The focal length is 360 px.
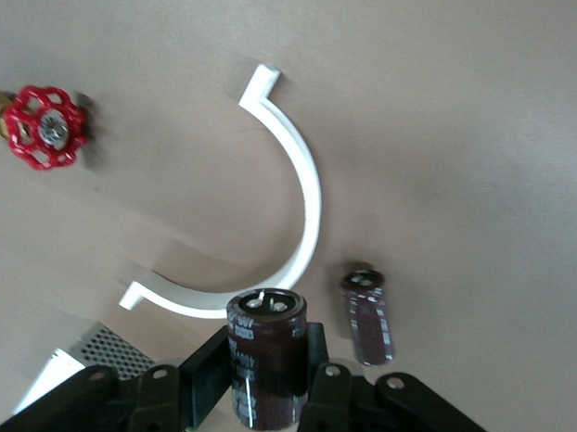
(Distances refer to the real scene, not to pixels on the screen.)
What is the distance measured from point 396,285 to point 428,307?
0.097 ft

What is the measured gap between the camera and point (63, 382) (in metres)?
0.106

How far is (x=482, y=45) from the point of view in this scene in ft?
0.649

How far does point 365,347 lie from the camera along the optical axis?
0.246m

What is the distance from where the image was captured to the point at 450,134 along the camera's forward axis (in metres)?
0.216

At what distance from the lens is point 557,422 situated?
27.8cm

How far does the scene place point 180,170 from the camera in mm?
246

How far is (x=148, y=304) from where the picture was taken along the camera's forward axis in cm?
29.0

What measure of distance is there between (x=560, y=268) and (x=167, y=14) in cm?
29.8

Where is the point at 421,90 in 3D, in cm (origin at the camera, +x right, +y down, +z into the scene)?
(7.8, -7.4, 21.0)

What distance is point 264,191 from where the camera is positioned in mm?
244

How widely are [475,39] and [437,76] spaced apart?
0.026 meters

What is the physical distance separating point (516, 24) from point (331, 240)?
0.163 metres

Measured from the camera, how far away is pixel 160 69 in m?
0.225

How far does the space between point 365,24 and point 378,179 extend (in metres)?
0.090

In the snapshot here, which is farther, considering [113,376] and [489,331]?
[489,331]

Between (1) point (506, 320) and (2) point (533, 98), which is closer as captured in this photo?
(2) point (533, 98)

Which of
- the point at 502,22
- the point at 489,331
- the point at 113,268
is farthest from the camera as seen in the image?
the point at 113,268

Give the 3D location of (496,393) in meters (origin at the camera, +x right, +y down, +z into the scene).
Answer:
(0.163, 0.139, 0.276)

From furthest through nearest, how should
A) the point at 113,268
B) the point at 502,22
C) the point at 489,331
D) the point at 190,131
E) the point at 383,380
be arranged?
the point at 113,268 → the point at 489,331 → the point at 190,131 → the point at 502,22 → the point at 383,380

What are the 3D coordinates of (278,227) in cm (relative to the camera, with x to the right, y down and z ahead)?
(-0.7, 0.8, 25.2)

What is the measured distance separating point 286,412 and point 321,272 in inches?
5.21
